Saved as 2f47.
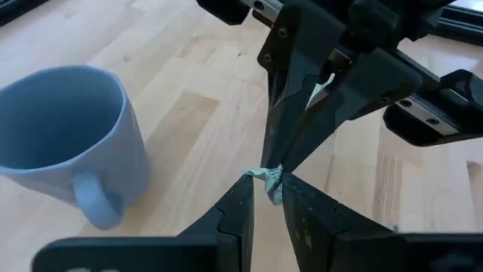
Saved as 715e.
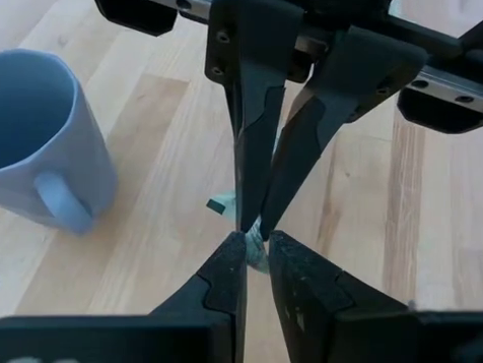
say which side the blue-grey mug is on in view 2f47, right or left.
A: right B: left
B
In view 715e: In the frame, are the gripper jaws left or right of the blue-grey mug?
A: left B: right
B
